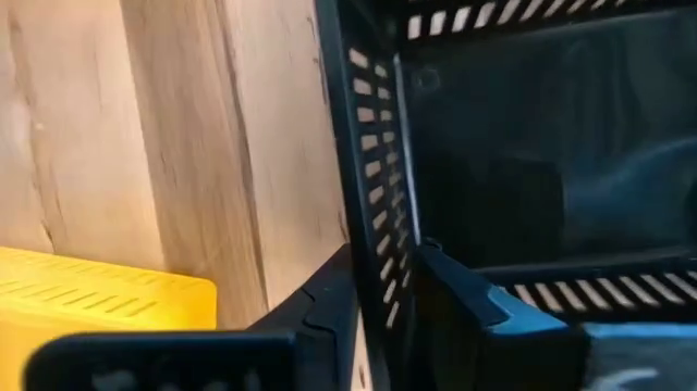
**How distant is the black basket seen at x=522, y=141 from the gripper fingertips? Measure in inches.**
2.6 inches

